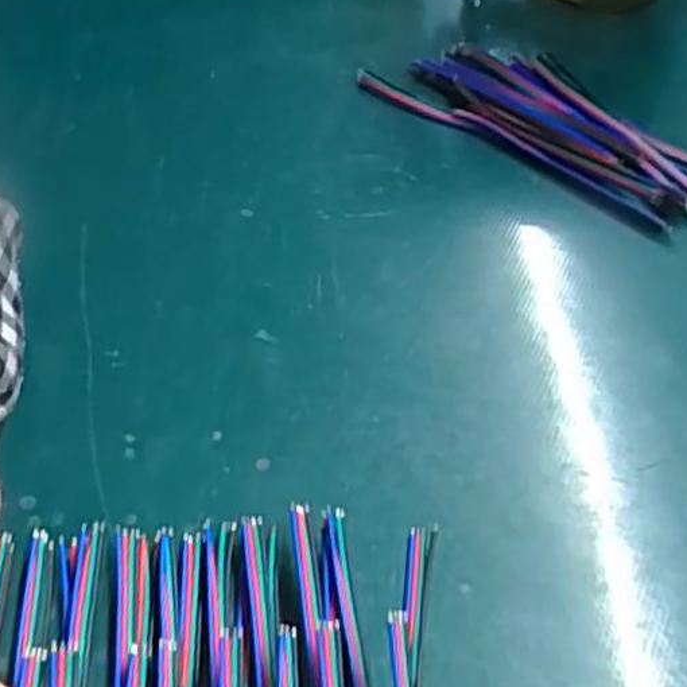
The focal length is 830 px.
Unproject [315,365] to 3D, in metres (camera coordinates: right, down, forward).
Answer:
(-0.009, 0.007, 0.266)

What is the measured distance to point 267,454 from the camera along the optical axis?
247mm

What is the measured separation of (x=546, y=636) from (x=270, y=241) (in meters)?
0.16

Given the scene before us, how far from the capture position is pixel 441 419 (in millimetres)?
256

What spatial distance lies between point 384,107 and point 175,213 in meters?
0.10

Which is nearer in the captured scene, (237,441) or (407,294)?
(237,441)

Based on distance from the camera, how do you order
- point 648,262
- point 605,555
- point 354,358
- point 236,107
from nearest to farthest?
point 605,555 < point 354,358 < point 648,262 < point 236,107

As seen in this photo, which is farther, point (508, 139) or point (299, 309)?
point (508, 139)

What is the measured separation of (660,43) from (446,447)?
25.6cm

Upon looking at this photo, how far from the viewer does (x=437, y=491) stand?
0.24 m

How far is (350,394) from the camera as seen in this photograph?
261mm

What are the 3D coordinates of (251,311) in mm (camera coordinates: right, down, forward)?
(-31, -11, 278)

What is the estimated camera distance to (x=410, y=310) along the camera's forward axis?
0.925 feet

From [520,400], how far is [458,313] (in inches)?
1.48

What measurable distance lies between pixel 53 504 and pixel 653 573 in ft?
0.55

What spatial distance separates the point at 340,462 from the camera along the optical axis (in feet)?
0.81

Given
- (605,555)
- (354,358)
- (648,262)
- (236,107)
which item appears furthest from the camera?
(236,107)

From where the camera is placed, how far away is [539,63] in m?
0.34

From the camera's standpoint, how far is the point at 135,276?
28.5 cm

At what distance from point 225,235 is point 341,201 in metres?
0.05

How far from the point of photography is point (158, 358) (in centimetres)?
26.6

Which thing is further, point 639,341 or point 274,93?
point 274,93

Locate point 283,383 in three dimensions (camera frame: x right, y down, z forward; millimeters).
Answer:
(-19, 12, 262)
